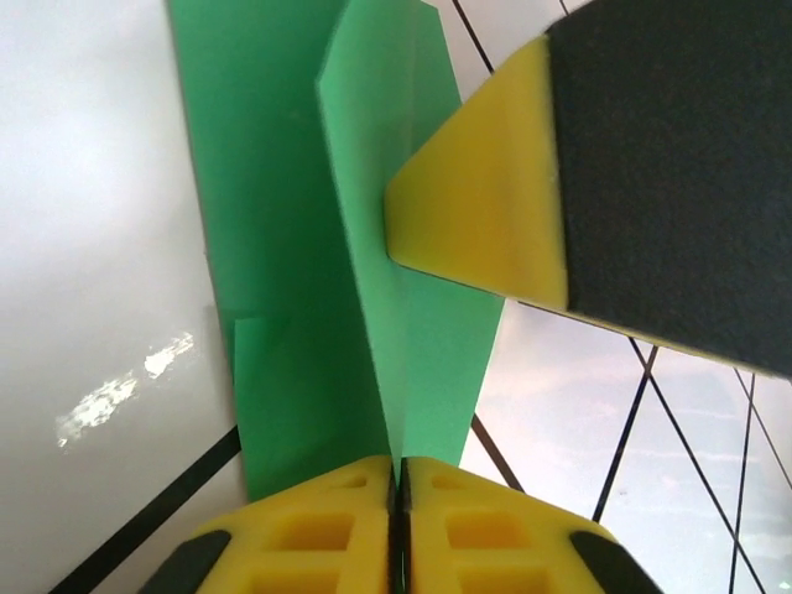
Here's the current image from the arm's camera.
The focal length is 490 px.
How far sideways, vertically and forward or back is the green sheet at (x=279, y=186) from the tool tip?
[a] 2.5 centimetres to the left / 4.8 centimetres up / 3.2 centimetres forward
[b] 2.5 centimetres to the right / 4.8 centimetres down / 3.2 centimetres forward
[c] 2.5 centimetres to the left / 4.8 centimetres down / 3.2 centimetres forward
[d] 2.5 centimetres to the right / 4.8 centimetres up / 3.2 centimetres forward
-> [a]
